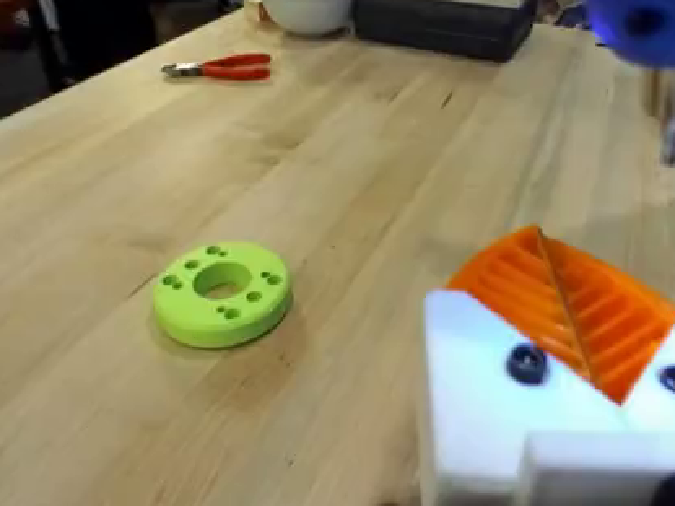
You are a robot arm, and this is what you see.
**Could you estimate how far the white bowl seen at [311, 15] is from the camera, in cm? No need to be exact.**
82

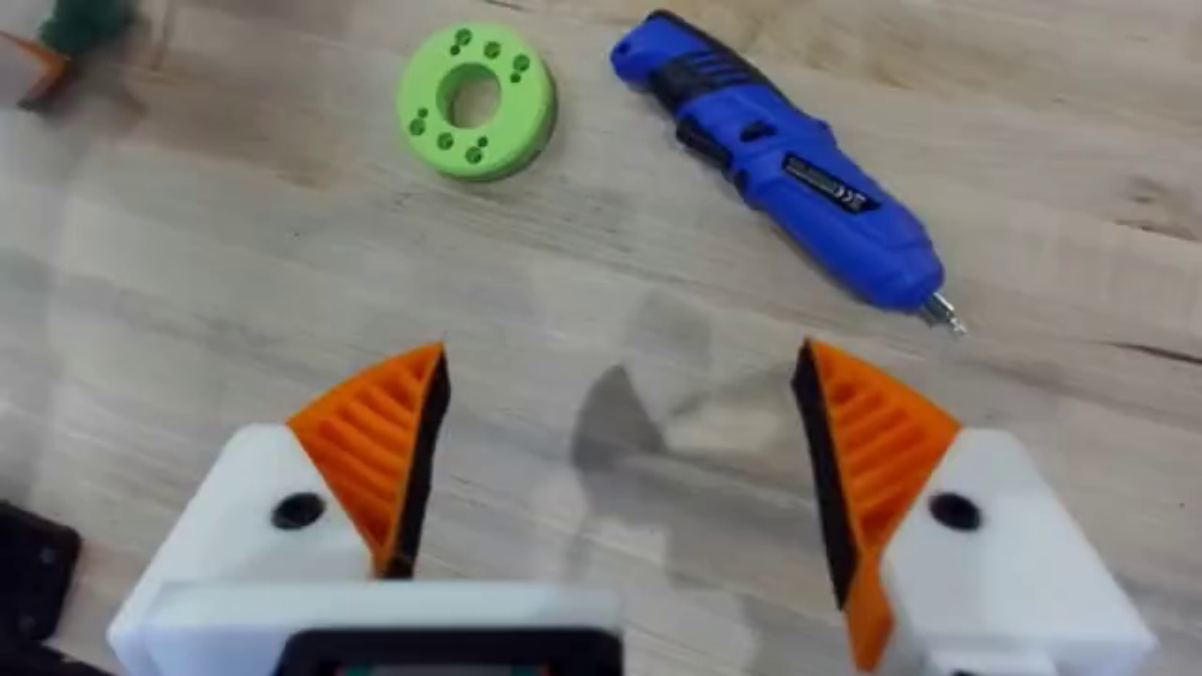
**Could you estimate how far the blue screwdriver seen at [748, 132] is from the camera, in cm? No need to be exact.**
34

